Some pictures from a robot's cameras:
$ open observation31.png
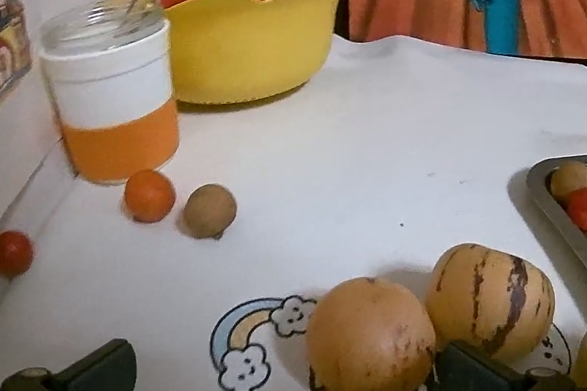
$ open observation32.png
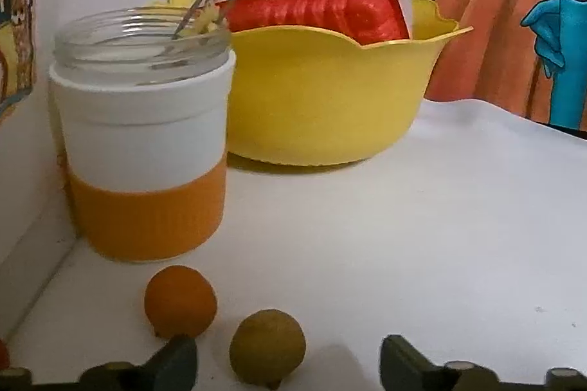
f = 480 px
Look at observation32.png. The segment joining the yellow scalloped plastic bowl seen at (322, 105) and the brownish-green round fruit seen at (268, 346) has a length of 142 mm.
